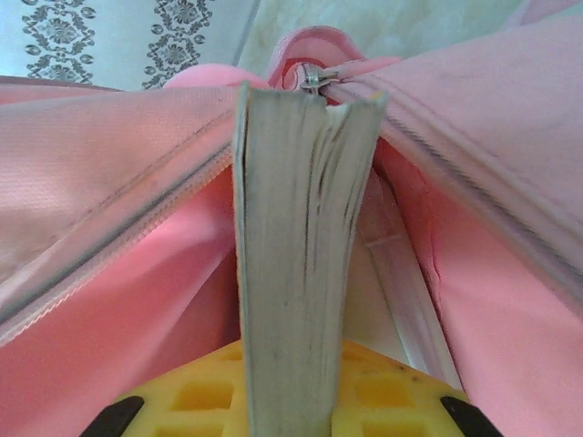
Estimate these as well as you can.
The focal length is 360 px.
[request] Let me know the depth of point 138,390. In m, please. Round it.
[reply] 0.07 m.
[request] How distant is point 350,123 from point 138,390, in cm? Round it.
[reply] 6 cm.
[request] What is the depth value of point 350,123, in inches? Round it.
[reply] 2 in.
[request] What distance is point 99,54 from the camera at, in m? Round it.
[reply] 0.45 m.
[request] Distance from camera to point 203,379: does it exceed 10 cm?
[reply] Nope.
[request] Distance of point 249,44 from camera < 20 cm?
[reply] Nope.
